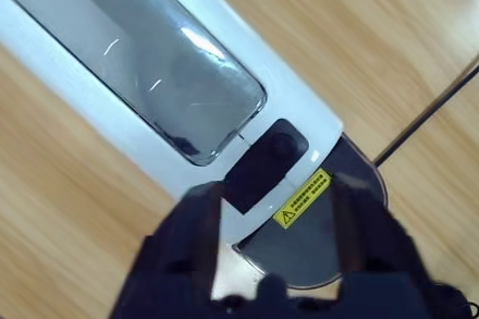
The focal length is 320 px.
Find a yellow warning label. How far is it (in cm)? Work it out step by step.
Location: (304, 200)
Endpoints: (279, 223), (327, 174)
Apparent size = sqrt((327 - 279)**2 + (223 - 174)**2) = 69 px
Physical size ~ 4.5 cm
Distance from the camera = focal length * physical size / apparent size = 320 * 4.5 / 69 = 20.9 cm
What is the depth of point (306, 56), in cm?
36.5
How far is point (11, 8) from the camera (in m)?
0.142
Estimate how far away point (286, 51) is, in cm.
36.3
